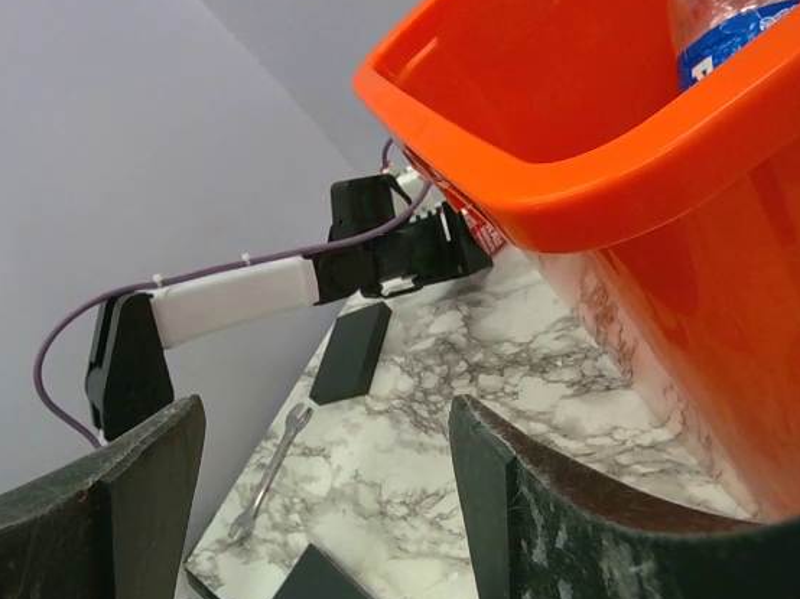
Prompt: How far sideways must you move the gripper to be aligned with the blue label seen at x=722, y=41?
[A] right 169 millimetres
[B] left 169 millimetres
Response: A

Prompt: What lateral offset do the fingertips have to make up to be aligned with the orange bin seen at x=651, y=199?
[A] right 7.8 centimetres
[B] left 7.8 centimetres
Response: A

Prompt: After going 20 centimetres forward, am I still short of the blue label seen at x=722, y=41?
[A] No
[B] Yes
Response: A

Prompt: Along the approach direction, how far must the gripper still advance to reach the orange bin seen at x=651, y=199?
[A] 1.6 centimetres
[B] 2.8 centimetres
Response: B

